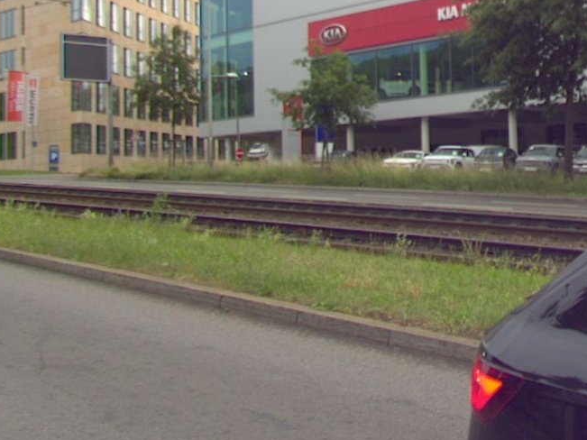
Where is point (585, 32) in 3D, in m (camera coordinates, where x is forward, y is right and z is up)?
(26.15, 8.83, 5.53)

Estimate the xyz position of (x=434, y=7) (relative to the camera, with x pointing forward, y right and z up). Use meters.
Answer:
(46.14, 7.25, 10.75)

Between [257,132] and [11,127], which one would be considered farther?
[11,127]

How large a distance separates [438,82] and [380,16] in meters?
10.5

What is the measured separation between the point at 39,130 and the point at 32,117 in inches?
201

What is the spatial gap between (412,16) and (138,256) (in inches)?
1542

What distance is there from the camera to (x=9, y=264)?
11.8m

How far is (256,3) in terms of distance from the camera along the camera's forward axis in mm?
58582

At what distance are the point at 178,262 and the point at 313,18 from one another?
45290 mm

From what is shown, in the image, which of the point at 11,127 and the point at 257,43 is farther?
the point at 11,127

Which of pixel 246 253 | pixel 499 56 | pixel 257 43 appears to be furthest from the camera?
pixel 257 43

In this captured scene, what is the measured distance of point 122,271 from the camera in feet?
33.0

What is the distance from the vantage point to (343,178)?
3680cm

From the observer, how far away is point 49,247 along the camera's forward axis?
39.5 ft

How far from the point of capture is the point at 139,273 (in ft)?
32.3

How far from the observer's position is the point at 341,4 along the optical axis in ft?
172

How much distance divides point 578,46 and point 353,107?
12646 millimetres

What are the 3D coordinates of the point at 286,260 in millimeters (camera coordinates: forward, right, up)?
(10256, -50, -424)

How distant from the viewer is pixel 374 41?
49782 millimetres

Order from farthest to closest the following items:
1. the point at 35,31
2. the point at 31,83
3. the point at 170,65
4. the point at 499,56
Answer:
the point at 35,31 → the point at 31,83 → the point at 170,65 → the point at 499,56

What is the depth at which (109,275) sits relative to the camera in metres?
9.92

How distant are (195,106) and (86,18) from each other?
31212mm

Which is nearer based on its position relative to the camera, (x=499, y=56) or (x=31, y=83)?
(x=499, y=56)
